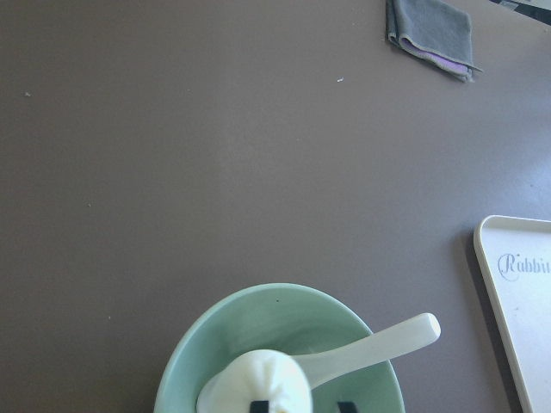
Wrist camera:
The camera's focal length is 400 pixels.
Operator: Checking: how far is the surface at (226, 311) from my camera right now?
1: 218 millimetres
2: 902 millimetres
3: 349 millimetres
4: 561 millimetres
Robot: 1: 218 millimetres
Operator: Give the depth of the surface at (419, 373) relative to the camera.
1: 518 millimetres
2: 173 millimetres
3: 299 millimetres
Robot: 3: 299 millimetres
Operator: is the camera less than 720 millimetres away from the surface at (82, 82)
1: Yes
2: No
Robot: 1: Yes
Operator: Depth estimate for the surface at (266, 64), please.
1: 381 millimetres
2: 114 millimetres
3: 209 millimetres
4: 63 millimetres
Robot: 1: 381 millimetres
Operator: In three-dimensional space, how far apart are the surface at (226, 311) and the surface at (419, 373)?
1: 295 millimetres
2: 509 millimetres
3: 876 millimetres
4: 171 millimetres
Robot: 4: 171 millimetres
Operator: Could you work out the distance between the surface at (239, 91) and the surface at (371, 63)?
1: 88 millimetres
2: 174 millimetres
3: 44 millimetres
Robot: 2: 174 millimetres
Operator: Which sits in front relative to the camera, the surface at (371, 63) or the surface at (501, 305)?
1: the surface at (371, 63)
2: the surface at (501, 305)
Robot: 2: the surface at (501, 305)
